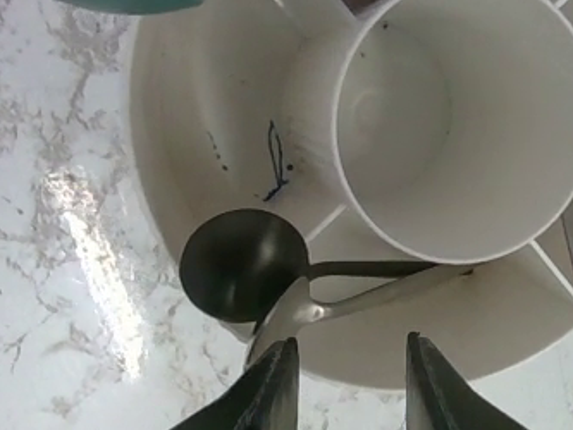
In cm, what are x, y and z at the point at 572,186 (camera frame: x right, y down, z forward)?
(6.5, -0.7, 15.0)

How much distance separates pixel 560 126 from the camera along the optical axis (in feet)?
0.51

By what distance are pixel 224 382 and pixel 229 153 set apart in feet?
0.32

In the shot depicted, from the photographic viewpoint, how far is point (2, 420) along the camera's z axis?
268mm

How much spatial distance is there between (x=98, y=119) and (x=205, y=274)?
0.377 feet

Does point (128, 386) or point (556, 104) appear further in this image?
point (128, 386)

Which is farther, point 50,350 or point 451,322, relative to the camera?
point 50,350

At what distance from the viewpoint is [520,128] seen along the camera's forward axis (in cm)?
17.4

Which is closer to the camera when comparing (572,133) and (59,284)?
(572,133)

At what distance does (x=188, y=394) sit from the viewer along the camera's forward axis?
0.28 metres

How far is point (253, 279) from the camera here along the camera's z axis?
0.520ft

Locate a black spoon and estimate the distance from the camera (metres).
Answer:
(246, 267), 0.158 metres

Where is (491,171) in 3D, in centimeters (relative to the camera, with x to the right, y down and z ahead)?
(5.7, -1.2, 18.4)

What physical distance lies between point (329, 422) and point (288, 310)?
135mm

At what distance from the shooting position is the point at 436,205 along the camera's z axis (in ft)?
0.63

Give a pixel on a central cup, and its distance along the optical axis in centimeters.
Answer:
[467, 114], 22.1 centimeters

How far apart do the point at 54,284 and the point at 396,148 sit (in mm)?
137

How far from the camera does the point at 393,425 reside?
0.29 meters

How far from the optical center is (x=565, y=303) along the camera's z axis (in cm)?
18.7
